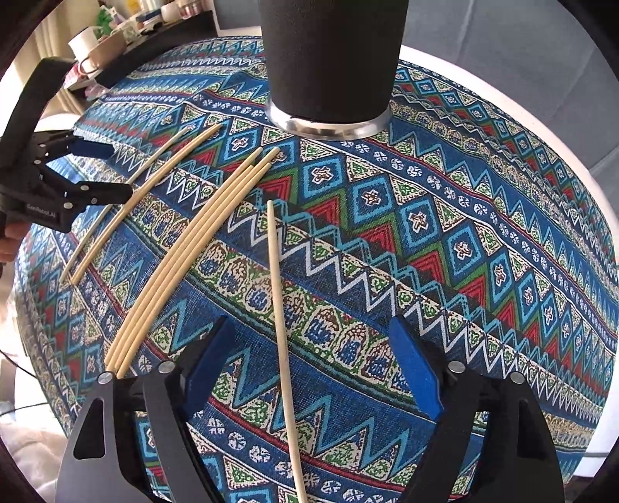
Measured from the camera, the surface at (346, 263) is 13.4 cm away.
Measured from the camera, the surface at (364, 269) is 13.3 cm away.
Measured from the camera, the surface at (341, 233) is 14.2 cm away.
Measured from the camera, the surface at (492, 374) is 10.4 cm away.
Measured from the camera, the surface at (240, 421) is 10.3 cm away.
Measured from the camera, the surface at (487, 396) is 5.3 cm away.
